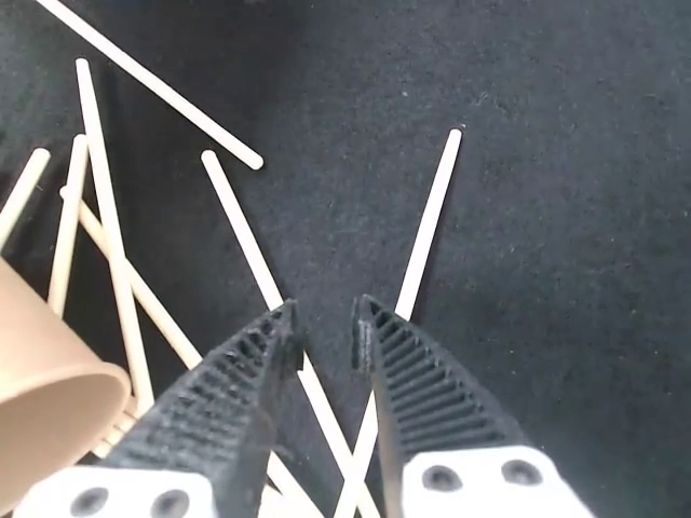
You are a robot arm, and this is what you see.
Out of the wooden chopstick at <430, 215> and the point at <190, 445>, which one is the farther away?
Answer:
the wooden chopstick at <430, 215>
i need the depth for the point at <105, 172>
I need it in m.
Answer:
0.20 m
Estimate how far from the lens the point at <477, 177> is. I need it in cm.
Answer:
19 cm
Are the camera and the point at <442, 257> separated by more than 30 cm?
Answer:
no
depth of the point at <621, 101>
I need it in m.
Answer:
0.20 m
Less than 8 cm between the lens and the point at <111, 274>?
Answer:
no
